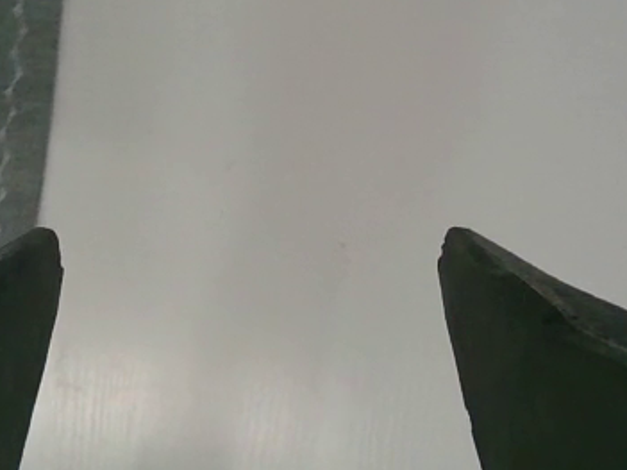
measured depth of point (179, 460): 38.6 cm.
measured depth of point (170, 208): 36.2 cm.
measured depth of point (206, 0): 34.5 cm.
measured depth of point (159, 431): 38.3 cm.
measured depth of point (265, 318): 37.6 cm.
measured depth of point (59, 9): 34.0 cm.
